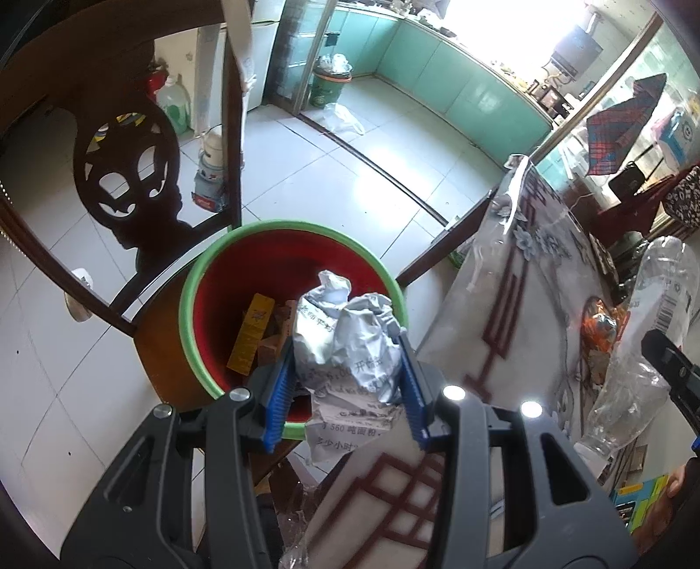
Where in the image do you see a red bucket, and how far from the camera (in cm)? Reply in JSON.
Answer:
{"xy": [210, 280], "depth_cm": 27.7}

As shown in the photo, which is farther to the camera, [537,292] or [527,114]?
[527,114]

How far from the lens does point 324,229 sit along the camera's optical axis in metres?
0.334

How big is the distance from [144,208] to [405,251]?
111.7cm

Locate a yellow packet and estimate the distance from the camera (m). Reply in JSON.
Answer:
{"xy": [253, 332], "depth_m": 0.396}

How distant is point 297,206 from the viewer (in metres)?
1.175

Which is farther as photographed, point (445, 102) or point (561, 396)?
point (445, 102)

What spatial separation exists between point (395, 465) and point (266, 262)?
292 millimetres

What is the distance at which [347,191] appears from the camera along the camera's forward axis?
1320mm

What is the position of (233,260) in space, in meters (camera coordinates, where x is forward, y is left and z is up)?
(0.309, 0.140, 0.017)

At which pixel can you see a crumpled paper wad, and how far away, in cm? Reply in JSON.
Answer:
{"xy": [345, 345], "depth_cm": 8.9}

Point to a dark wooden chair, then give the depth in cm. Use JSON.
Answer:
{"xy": [127, 174], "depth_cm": 25.2}

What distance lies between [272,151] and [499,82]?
2053mm

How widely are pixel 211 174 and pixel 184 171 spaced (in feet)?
2.867

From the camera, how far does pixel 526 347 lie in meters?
0.263

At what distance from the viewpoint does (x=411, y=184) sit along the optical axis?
1.520m

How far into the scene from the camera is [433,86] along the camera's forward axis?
2026 millimetres

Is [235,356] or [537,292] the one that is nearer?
[537,292]

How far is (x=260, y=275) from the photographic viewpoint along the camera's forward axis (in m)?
0.378

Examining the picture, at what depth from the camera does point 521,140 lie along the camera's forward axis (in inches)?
74.64

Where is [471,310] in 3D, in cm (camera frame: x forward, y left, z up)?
(26.5, -13.2, -3.9)
